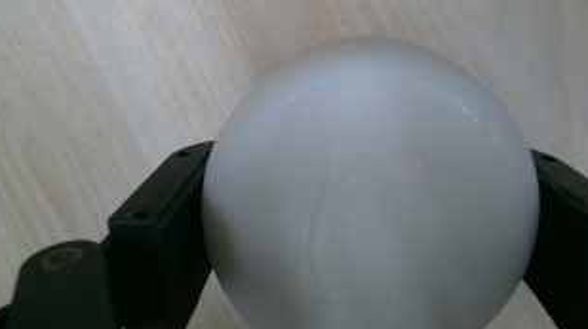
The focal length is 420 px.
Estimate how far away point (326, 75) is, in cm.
6.9
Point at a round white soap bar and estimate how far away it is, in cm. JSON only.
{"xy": [372, 196], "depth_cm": 6.9}
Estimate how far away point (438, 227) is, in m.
0.070
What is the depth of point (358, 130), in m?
0.068
